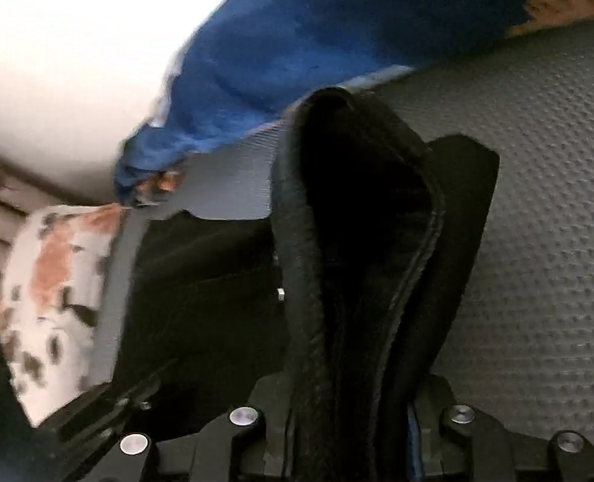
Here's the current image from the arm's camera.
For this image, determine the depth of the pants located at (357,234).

0.11 meters.

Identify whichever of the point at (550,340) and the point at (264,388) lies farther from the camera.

The point at (550,340).

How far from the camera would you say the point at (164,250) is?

0.24 meters.

